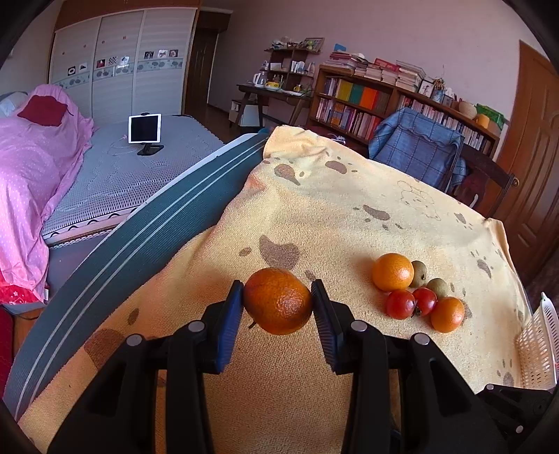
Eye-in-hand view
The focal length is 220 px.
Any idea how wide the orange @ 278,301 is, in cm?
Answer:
I'd estimate 3.9cm.
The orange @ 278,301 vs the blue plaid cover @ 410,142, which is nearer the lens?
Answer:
The orange is closer to the camera.
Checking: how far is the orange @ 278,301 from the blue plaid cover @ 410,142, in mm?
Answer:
Estimated: 1386mm.
